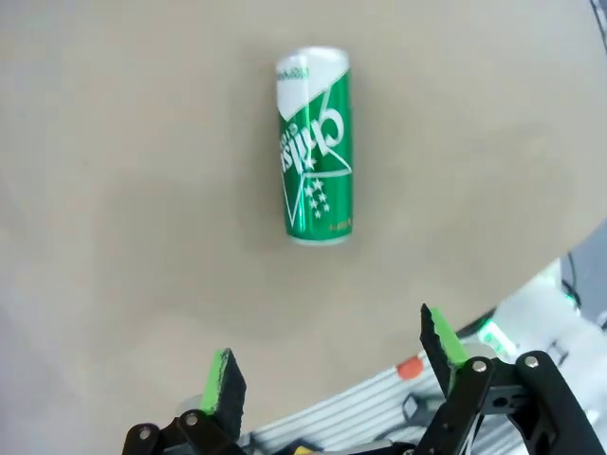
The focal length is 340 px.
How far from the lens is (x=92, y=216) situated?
0.257 metres

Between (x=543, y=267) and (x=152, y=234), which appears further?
(x=543, y=267)

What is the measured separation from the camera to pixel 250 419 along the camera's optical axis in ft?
1.236

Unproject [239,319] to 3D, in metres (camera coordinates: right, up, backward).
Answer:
(-0.068, -0.073, -0.319)

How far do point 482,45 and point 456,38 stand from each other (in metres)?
0.029

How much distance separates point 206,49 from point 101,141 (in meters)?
0.112

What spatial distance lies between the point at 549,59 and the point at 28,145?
0.517 meters

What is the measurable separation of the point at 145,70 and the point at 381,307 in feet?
1.008

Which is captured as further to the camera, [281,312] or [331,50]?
[281,312]

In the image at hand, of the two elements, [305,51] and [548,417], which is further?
[305,51]

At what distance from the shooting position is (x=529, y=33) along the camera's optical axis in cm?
25.1

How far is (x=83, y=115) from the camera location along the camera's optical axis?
8.81 inches

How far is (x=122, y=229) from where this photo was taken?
0.267m

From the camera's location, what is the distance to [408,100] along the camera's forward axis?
265 mm

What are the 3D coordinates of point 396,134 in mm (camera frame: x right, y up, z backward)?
(74, 94, -275)

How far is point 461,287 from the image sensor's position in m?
0.349

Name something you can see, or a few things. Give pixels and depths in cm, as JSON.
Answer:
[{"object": "green can", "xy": [315, 147], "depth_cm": 22.2}]

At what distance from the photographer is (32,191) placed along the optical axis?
0.774 ft
